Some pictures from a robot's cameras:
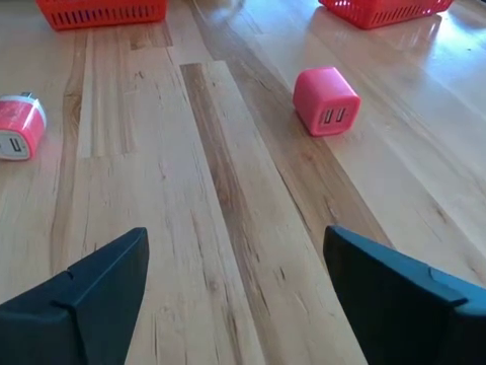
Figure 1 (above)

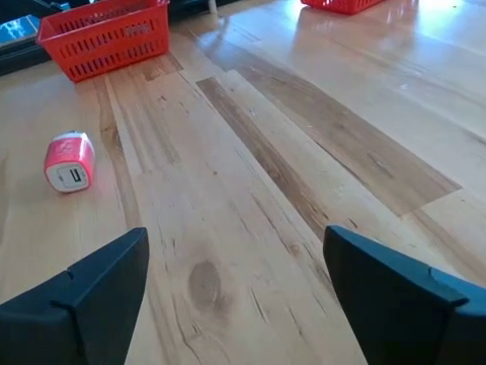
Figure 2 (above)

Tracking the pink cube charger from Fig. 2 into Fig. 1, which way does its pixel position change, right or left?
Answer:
right
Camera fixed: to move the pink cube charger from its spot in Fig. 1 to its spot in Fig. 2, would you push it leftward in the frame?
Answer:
yes
